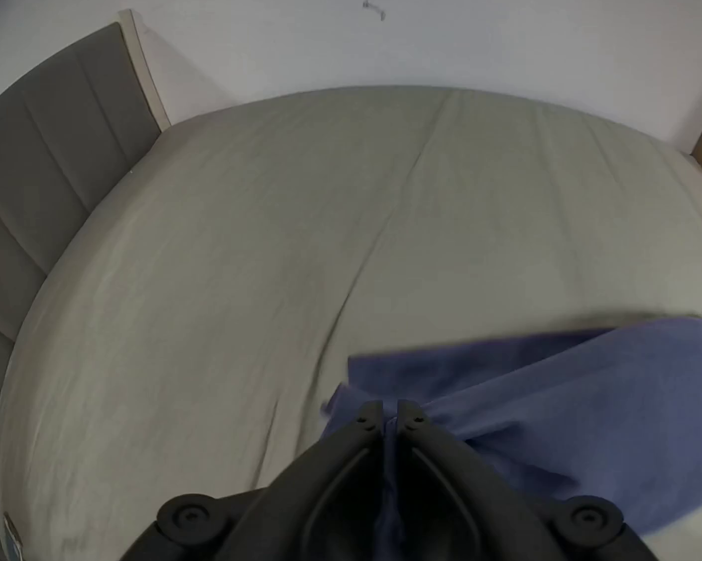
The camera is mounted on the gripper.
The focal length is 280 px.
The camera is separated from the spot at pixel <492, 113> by 37.3 cm.
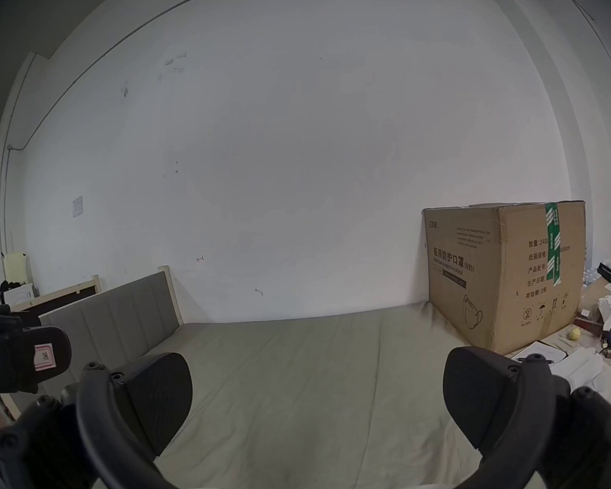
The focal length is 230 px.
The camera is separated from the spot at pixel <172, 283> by 126.9 cm.
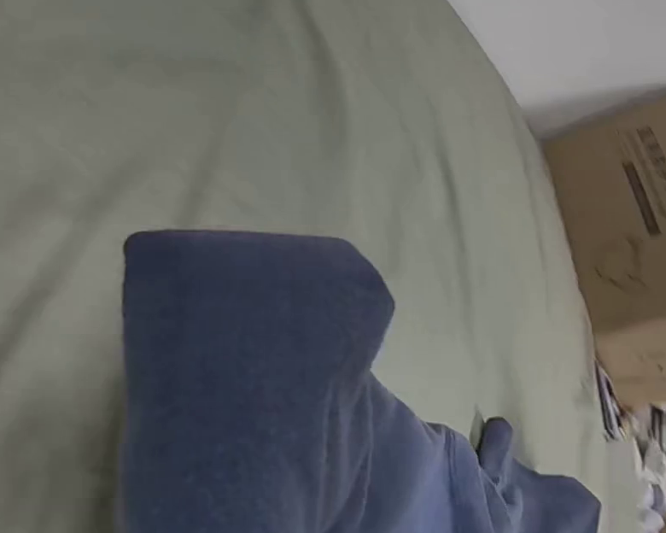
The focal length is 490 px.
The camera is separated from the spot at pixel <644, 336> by 93.1 cm.
